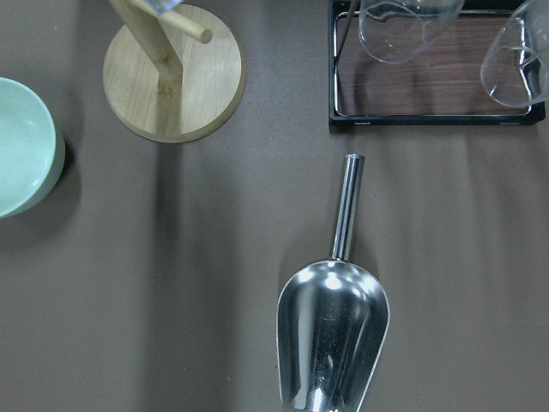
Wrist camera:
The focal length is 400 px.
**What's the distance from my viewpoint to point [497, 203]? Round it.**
39 cm from the camera.

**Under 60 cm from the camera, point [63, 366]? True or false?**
true

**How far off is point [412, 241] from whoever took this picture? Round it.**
That's 39 cm.

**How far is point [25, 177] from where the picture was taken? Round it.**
40 cm.

